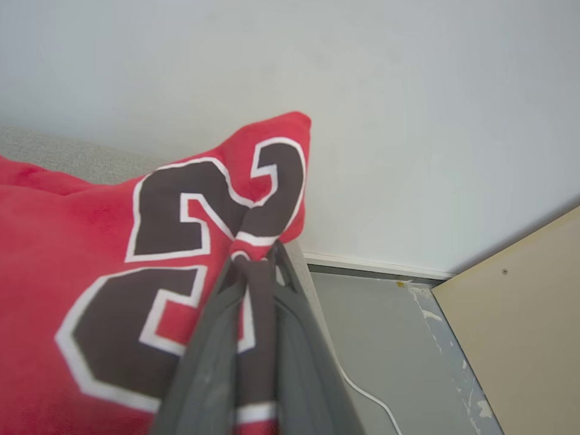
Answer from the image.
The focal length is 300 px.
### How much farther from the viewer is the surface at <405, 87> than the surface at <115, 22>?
10.7 cm farther.

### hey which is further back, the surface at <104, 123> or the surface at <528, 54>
Looks like the surface at <528, 54>.

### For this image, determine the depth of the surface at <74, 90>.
28.5 cm, roughly.

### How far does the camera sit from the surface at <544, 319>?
68.9 cm from the camera.

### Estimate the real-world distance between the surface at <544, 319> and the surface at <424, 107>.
roughly 64.2 cm

